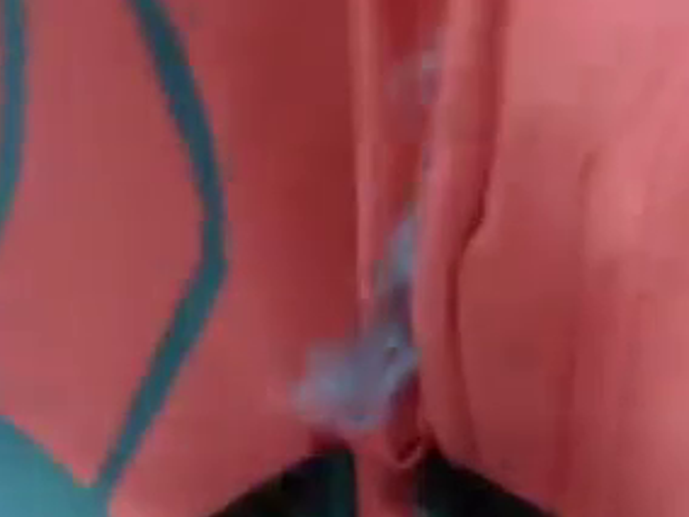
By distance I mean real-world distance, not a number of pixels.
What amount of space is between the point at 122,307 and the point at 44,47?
0.029m

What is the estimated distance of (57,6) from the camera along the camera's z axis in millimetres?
107

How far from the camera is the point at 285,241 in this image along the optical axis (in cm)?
11.8

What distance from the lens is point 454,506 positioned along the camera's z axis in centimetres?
11.8

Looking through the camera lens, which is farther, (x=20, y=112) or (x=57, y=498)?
(x=57, y=498)

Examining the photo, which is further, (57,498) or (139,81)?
(57,498)

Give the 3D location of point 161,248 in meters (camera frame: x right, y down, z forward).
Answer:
(-0.019, -0.001, 0.118)

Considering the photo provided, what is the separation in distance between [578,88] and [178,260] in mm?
46

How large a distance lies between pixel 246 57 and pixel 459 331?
0.123ft

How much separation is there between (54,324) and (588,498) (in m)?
0.065

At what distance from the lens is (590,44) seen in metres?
0.106

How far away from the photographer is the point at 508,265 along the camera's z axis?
0.383 ft

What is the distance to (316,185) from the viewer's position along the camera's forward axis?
0.115 metres

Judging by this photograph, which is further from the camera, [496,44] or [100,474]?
[100,474]

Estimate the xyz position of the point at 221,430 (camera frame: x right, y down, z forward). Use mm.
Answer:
(-14, 20, 128)

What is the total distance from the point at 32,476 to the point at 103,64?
0.051 meters

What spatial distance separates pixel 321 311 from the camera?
12.2 centimetres

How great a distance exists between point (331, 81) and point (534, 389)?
0.042 m

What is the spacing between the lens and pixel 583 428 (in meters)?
0.125

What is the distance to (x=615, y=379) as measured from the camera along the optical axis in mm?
122

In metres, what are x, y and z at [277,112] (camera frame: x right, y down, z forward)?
(-0.007, -0.015, 0.112)
